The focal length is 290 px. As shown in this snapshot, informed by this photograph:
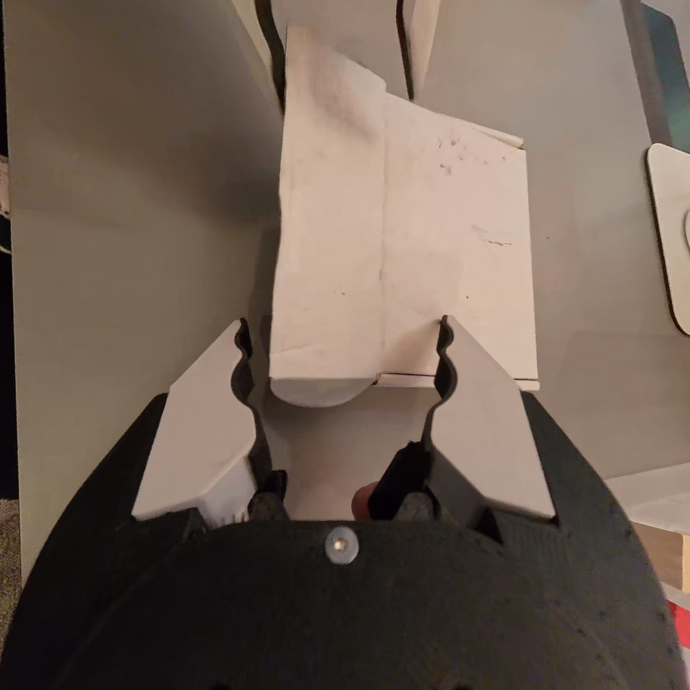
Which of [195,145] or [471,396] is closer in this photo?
[471,396]

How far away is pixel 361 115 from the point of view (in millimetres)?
137

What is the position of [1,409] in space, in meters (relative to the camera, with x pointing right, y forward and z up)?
(-0.181, 0.153, -0.034)

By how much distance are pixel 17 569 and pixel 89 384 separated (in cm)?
100.6

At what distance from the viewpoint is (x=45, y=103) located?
151mm

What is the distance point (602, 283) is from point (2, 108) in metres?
0.456

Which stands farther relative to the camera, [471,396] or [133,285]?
[133,285]

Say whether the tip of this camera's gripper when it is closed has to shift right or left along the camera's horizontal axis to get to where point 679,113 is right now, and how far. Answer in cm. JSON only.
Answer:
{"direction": "right", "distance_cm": 43.0}

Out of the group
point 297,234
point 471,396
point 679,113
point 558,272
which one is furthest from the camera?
point 679,113

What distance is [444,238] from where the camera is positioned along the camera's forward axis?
5.88 inches

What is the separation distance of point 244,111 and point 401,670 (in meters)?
0.254

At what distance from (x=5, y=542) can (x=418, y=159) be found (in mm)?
1168

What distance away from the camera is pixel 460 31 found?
0.852ft

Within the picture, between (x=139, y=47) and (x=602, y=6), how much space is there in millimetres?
509

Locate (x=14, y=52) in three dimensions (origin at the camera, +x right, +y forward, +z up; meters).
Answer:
(-0.170, 0.149, 0.151)

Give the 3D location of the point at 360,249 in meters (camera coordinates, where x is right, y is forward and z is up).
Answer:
(0.007, 0.132, 0.044)

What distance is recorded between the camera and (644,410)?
280 millimetres

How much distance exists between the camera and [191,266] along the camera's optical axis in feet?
0.543

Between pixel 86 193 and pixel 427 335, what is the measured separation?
0.634ft

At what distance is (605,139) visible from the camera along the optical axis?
312 millimetres

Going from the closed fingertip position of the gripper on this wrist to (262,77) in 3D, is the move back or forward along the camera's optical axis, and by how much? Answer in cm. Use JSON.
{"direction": "forward", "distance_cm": 4.0}

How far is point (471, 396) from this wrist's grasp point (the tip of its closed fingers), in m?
0.082

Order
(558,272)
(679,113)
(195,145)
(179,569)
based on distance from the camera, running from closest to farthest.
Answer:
(179,569)
(195,145)
(558,272)
(679,113)

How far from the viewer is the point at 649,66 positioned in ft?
1.183

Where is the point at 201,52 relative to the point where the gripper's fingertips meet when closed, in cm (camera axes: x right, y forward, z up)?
(-9.1, 2.9, 16.8)

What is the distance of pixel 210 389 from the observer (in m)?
0.087

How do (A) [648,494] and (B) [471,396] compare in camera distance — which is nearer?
(B) [471,396]
